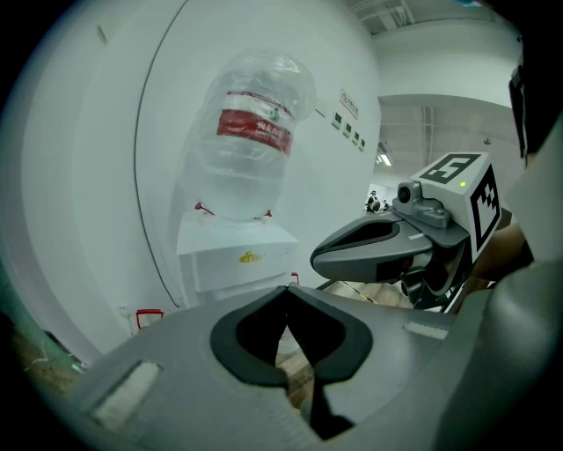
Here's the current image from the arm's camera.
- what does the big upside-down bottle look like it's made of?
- clear plastic
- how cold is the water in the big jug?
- i can't tell the water's temperature from a photo.
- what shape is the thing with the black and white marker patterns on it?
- a cube
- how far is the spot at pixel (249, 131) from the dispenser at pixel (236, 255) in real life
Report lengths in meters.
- 0.247 m.
